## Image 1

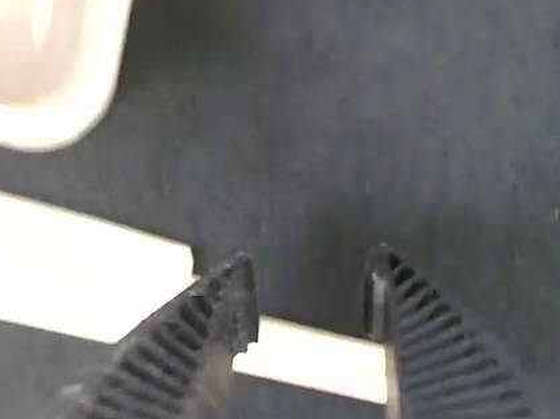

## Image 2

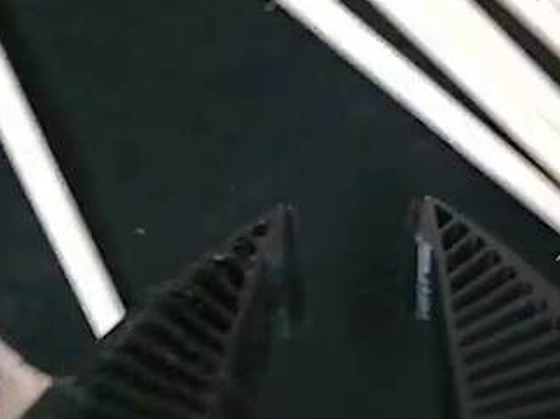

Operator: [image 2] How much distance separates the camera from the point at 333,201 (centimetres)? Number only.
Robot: 15.7
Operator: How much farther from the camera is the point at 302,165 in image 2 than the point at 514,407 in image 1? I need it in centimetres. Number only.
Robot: 6.6
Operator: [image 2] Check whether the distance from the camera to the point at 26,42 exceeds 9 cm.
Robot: yep
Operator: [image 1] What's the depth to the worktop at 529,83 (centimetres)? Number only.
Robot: 14.8
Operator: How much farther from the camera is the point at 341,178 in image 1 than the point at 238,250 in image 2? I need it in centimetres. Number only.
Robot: 2.5
